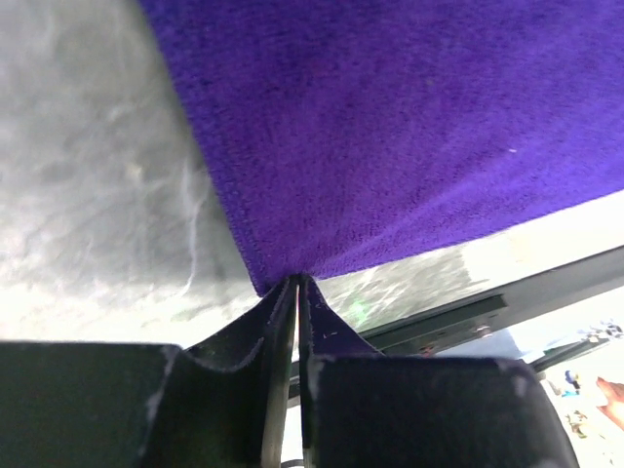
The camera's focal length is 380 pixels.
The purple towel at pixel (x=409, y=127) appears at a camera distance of 97 millimetres.
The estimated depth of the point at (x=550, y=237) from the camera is 201 millimetres.
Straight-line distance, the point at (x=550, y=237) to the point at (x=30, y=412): 228 millimetres.
